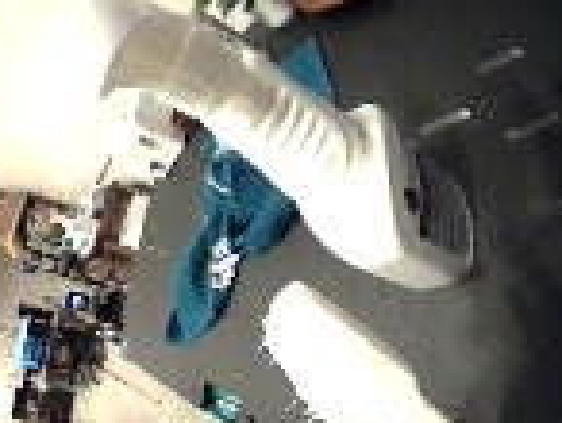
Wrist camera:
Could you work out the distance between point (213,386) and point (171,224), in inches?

17.5 in.

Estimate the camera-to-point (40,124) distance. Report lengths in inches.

45.9 in.

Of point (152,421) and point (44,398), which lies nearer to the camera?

Point (152,421).

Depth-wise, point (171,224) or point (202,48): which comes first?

Point (202,48).

